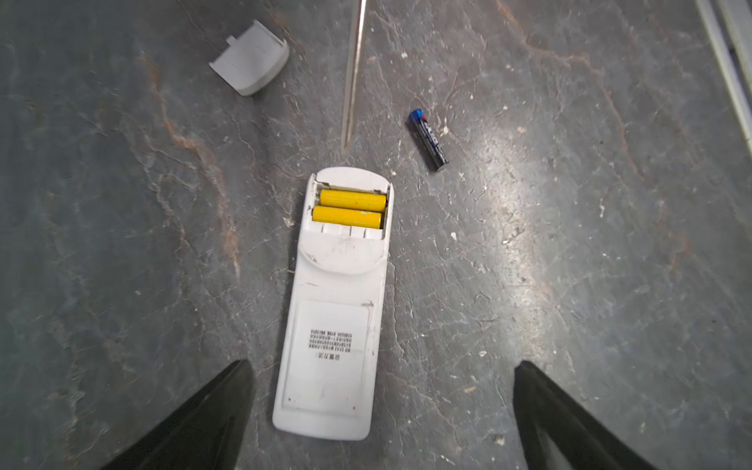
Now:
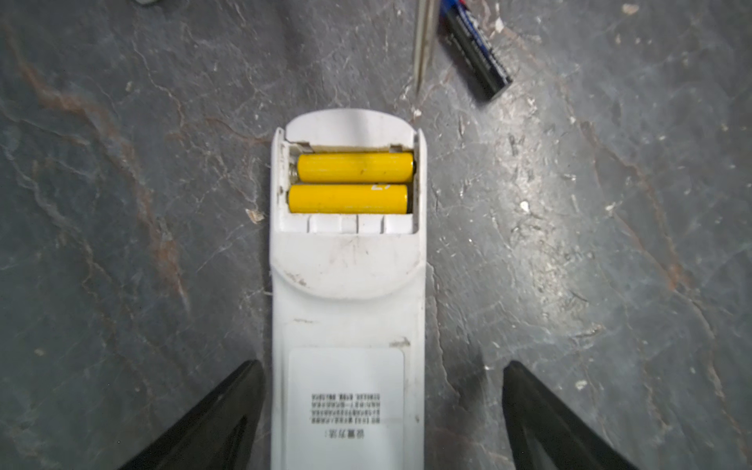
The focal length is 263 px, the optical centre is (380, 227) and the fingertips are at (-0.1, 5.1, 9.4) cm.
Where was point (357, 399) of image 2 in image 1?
[338, 336]
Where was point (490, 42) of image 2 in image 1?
[438, 139]
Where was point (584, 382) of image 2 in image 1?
[485, 352]
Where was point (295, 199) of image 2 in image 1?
[316, 214]
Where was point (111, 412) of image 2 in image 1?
[176, 338]
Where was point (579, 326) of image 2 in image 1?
[483, 314]
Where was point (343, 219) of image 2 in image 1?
[342, 228]
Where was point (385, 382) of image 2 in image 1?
[355, 327]
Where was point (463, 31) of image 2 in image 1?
[422, 132]
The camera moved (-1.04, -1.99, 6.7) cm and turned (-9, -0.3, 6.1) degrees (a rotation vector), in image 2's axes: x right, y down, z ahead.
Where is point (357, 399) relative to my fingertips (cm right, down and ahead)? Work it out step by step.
Match in image 1: (338, 336)
Lens distortion: small
With the camera's turn undone = (338, 336) rotated by (9, 0.3, -6.1) degrees = (351, 294)
Shift in y = 294 - 399 = -105 px
Pixels from centre = 294 - 227 = 67 px
Depth = (focal length · move down - pixels from centre · move ahead) / shift = (263 · (-1.99) - 67 · 6.7) / (-105) = (-523.37 - 448.9) / (-105) = -972.27 / (-105) = 9.3 cm
Right of the camera ≈ -0.8 cm
Down from the camera ≈ 5.7 cm
From the fingertips = (right, down, depth) - fingertips = (-0.8, 5.7, 9.3) - (-0.1, 5.1, 9.4) = (-0.7, 0.6, -0.1) cm
If I closed now, would that point be between the fingertips? yes
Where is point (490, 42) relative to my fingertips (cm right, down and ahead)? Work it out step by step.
Match in image 1: (438, 139)
Lens distortion: small
With the camera's turn undone = (438, 139) rotated by (9, 0.3, -6.1) degrees = (431, 84)
Shift in x = 431 - 490 = -59 px
Pixels from centre = 431 - 380 = 51 px
Depth = (focal length · move right - pixels from centre · move ahead) / shift = (263 · (-1.04) - 51 · 6.7) / (-59) = (-273.52 - 341.7) / (-59) = -615.22 / (-59) = 10.4 cm
Right of the camera ≈ 4.4 cm
Down from the camera ≈ -6.9 cm
From the fingertips = (right, down, depth) - fingertips = (4.4, -6.9, 10.4) - (-0.1, 5.1, 9.4) = (4.5, -12.0, 1.0) cm
If I closed now, would that point be between the fingertips? no
